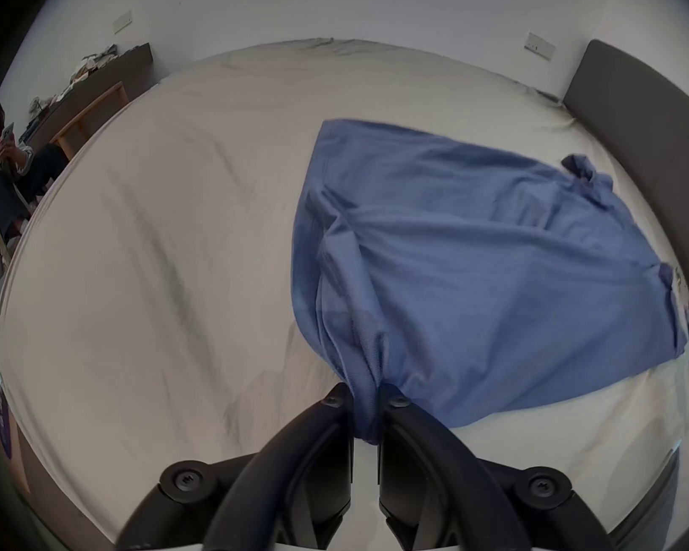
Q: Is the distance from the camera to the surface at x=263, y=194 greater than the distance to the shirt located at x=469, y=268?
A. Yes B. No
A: A. Yes
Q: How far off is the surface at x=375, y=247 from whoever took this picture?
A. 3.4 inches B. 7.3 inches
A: B. 7.3 inches
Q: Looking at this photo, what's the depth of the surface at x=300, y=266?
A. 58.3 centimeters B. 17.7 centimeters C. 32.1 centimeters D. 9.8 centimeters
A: B. 17.7 centimeters
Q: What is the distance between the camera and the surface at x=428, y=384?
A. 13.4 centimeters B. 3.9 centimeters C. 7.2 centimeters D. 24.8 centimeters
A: A. 13.4 centimeters
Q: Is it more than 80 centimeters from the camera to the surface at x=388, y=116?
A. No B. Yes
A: A. No
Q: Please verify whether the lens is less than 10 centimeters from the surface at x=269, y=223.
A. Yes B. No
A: B. No
